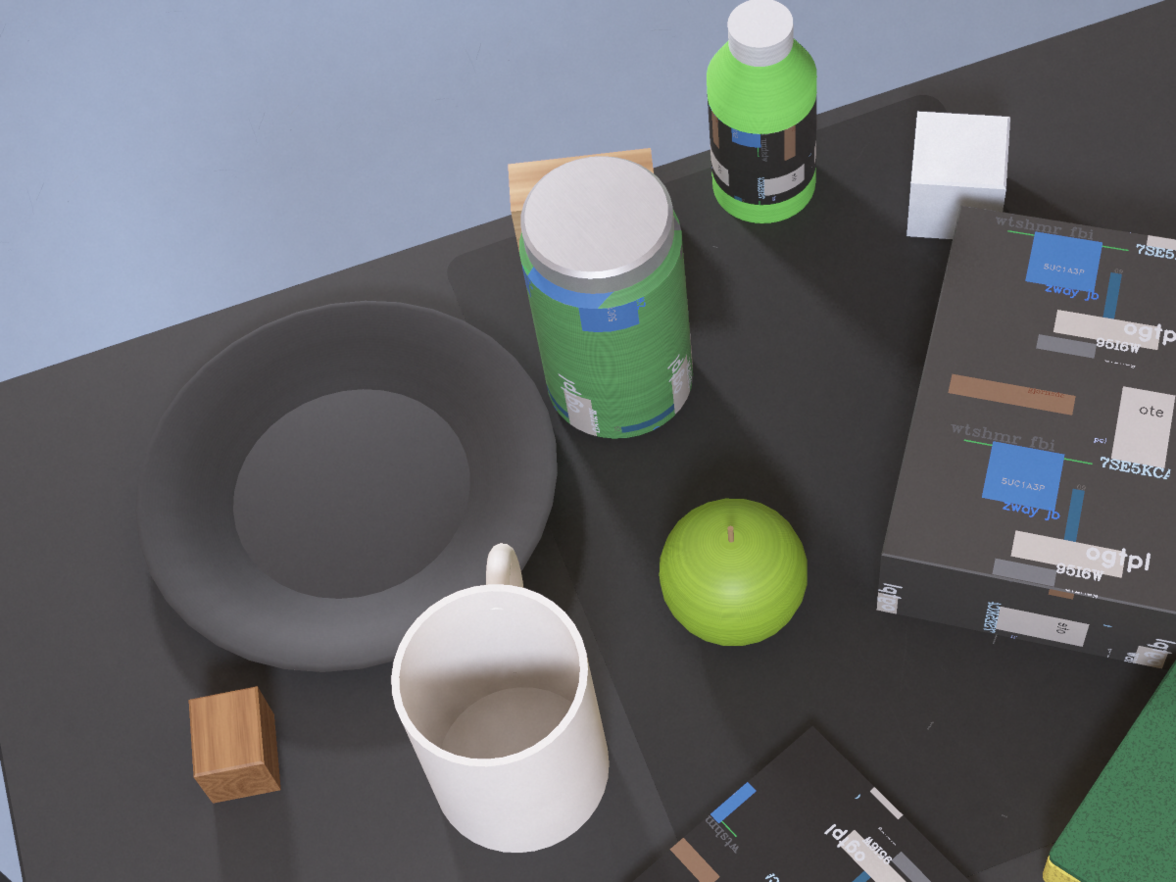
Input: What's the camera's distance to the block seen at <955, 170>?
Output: It's roughly 92.4cm from the lens.
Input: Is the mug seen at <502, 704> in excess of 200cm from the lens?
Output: nope
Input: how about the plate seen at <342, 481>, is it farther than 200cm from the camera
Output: nope
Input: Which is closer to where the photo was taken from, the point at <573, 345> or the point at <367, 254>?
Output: the point at <573, 345>
